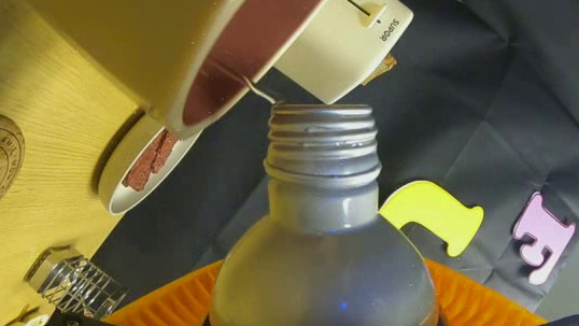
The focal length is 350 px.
Prompt: Compute the depth of the bottle at [322, 288] in camera coordinates.
(A) 0.081 m (B) 0.042 m
Response: A

Prompt: Where along the depth axis is pixel [316, 69], counting from the camera?
(A) 0.430 m (B) 0.215 m
Response: A

Prompt: Check whether the distance from the camera to pixel [417, 234] is below 1.6 m.
(A) Yes (B) No
Response: A

Prompt: closest to cam between pixel [180, 249] and pixel [357, 61]?
(A) pixel [180, 249] (B) pixel [357, 61]
Response: B

Prompt: Let me check the distance from pixel [316, 69] to the bottle at [322, 288].
(A) 0.390 m (B) 0.734 m (C) 0.207 m
Response: A

Prompt: What is the distance between the camera and pixel [391, 15]?
(A) 0.697 m (B) 0.357 m
Response: B

Prompt: What's the depth of pixel [328, 13] in this frame?
(A) 0.976 m (B) 0.354 m (C) 0.214 m (D) 0.588 m
Response: B

